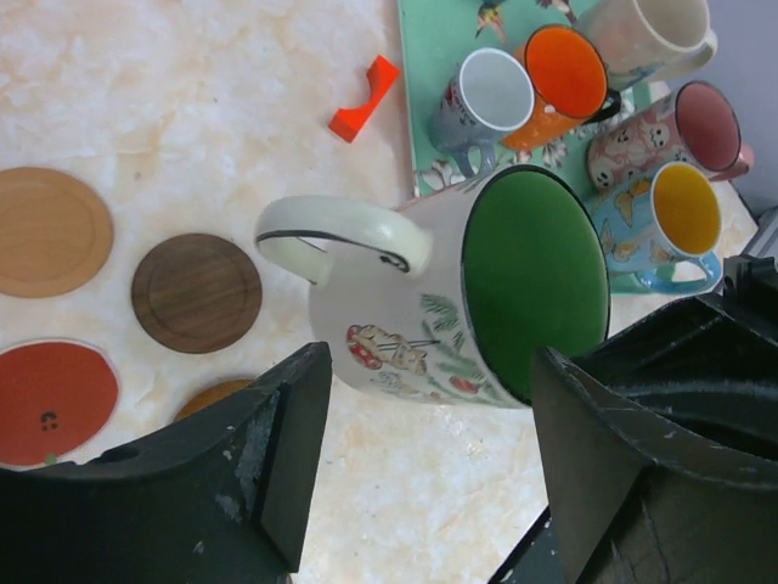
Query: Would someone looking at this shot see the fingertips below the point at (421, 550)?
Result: No.
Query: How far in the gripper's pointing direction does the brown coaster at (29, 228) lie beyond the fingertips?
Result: Estimated 17.8 cm.
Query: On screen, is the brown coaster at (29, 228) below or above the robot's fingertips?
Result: The brown coaster at (29, 228) appears above the robot's fingertips in the picture.
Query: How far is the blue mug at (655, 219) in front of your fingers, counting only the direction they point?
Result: The blue mug at (655, 219): 24.4 cm.
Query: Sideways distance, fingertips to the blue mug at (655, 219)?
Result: 18.9 cm right, roughly.
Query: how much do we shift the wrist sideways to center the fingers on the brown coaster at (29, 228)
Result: Probably 26.9 cm left.
